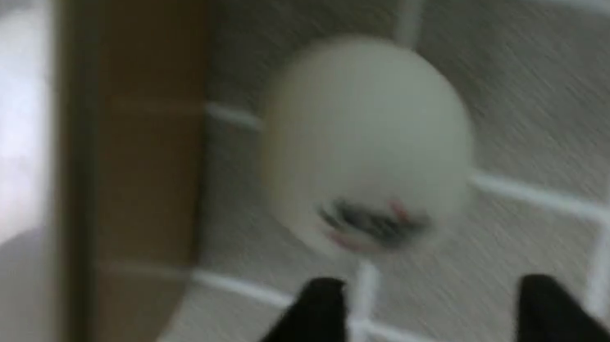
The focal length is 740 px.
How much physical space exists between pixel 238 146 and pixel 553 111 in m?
0.070

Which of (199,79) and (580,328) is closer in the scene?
(580,328)

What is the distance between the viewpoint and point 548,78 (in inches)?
5.78

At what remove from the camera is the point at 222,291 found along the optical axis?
183 millimetres

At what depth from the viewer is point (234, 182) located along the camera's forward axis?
0.174 m

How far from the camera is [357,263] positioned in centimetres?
17.0

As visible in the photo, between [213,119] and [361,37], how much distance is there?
1.54 inches

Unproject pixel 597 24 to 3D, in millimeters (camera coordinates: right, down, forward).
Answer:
(58, -29, 142)

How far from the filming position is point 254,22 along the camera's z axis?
163 millimetres

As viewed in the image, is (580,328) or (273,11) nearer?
(580,328)

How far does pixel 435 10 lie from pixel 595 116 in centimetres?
4.0

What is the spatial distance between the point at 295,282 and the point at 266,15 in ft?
0.203

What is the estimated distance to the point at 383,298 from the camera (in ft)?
0.560

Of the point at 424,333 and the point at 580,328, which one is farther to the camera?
the point at 424,333

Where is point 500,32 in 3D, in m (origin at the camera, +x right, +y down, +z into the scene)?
(0.040, -0.028, 0.147)

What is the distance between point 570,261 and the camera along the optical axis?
6.13 inches

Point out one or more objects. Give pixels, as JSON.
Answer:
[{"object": "logo-printed ball", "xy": [367, 144]}]

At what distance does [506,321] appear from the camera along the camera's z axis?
6.46 inches
